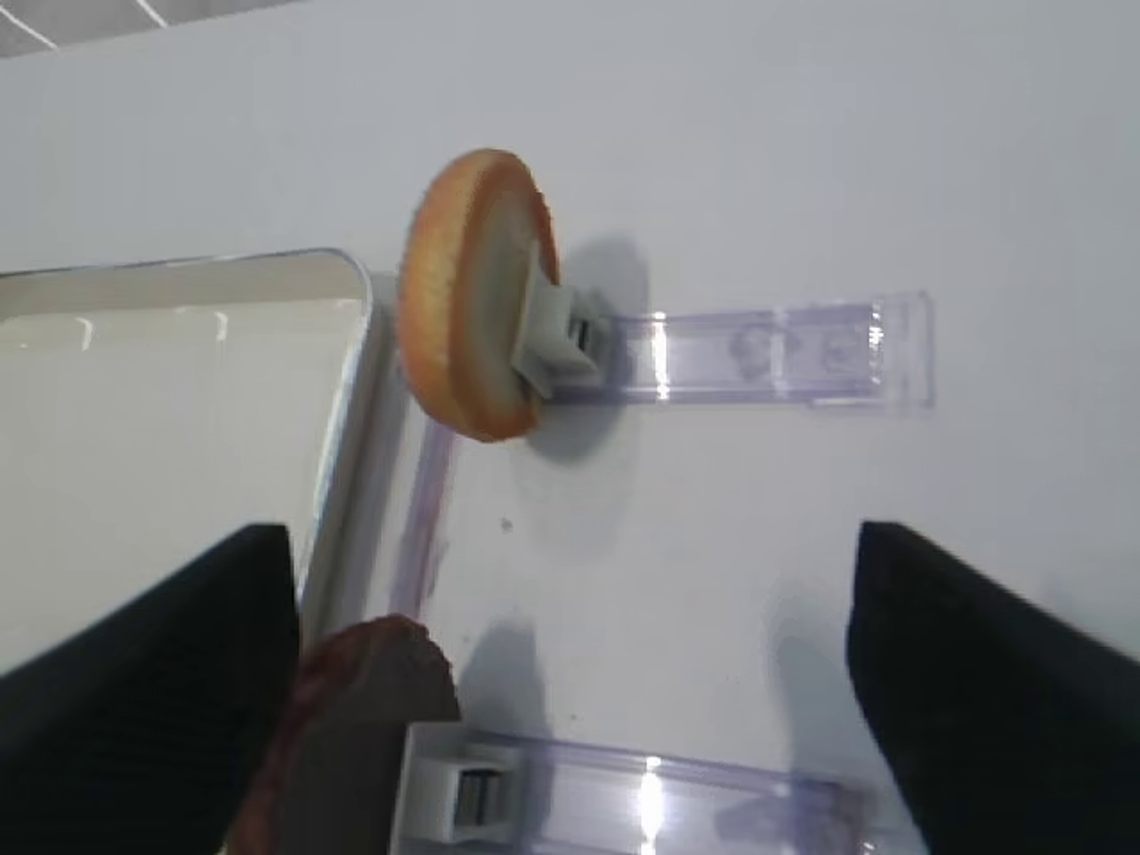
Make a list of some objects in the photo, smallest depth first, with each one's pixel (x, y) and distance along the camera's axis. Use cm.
1. dark brown toy food: [328, 781]; 21.4 cm
2. toy bread slice: [474, 232]; 23.6 cm
3. clear plastic strip: [572, 798]; 26.6 cm
4. white plastic clip: [560, 332]; 27.7 cm
5. clear plastic strip: [877, 351]; 28.2 cm
6. white tray: [150, 414]; 38.1 cm

